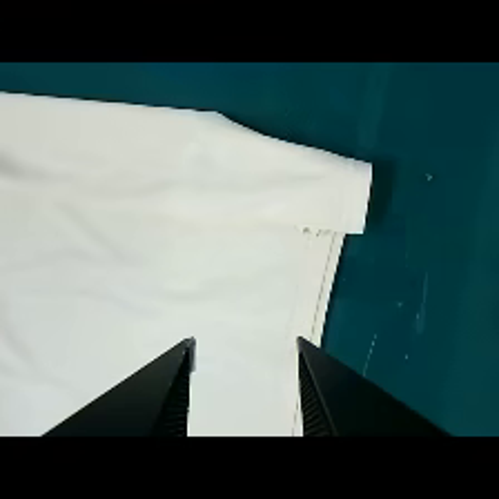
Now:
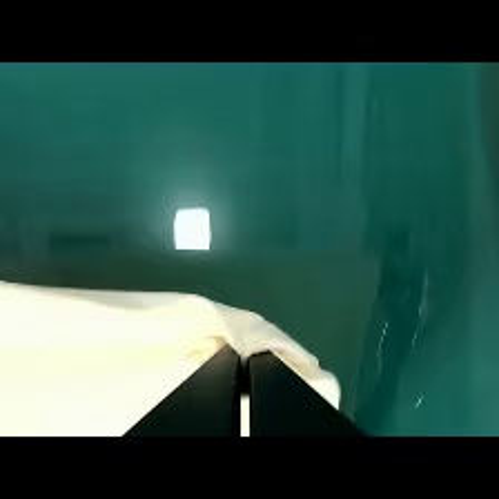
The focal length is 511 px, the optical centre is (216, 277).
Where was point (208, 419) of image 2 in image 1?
on the gripper
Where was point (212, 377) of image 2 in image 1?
on the gripper
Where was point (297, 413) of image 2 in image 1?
on the gripper
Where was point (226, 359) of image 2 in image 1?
on the gripper
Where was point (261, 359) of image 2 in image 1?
on the gripper
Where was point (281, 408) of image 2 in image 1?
on the gripper
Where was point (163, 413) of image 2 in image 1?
on the gripper
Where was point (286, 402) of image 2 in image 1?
on the gripper
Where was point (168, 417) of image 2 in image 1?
on the gripper
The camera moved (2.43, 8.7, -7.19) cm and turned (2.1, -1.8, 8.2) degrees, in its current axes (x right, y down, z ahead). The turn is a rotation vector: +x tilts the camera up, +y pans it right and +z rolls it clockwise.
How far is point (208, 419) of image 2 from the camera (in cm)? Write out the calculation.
In image 1: it moves with the camera, so can't triangulate
Depth ≈ 11.0 cm
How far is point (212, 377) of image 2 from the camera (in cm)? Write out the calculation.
In image 1: it moves with the camera, so can't triangulate
Depth ≈ 13.3 cm
